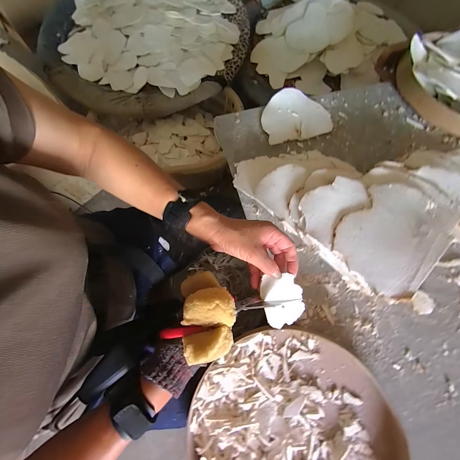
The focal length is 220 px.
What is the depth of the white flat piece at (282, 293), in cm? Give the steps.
Edge pixels: (282, 273), (282, 327)
Physical size ≈ 7.5 cm
Apparent size = 327 − 273 = 54 px
Depth = focal length × physical size ÷ apparent size = 220 × 7.5 ÷ 54 = 30.6 cm
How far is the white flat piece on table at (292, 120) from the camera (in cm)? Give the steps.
Edge pixels: (260, 120), (331, 120)
Physical size ≈ 16.0 cm
Apparent size = 331 − 260 = 71 px
Depth = focal length × physical size ÷ apparent size = 220 × 16.0 ÷ 71 = 49.6 cm
